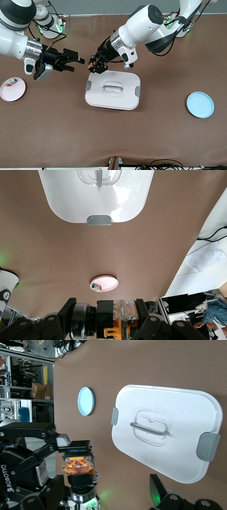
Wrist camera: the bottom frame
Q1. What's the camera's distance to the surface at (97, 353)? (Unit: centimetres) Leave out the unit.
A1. 84.8

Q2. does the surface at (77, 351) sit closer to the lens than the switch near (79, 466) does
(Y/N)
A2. N.

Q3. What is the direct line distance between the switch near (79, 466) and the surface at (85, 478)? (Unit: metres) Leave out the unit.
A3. 0.016

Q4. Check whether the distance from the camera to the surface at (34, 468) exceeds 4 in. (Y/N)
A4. Y.

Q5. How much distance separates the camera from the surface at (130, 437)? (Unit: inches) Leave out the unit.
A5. 19.3

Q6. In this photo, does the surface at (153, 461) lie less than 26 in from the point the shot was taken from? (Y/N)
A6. Y.

